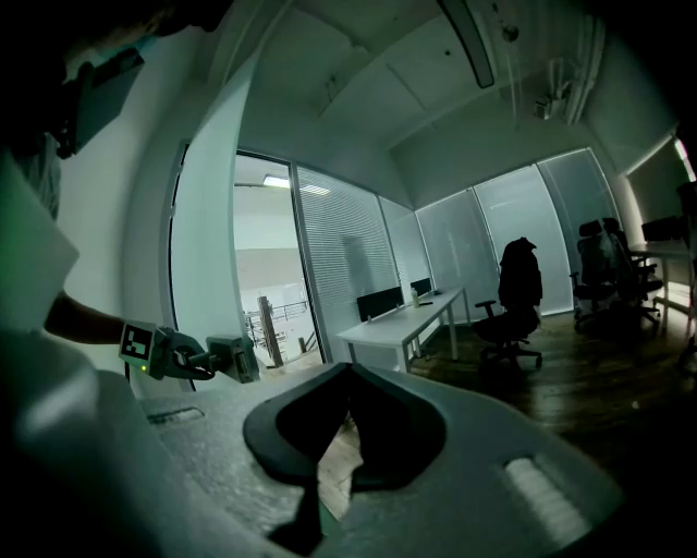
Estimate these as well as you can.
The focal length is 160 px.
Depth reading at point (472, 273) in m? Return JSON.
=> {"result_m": 2.33}
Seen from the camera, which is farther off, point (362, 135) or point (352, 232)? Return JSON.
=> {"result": "point (362, 135)"}
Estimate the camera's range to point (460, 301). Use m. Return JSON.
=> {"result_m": 2.54}
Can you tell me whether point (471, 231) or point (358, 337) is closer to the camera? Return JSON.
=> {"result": "point (358, 337)"}
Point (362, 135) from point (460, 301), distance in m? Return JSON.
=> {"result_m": 3.27}
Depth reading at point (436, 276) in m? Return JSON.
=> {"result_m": 2.77}
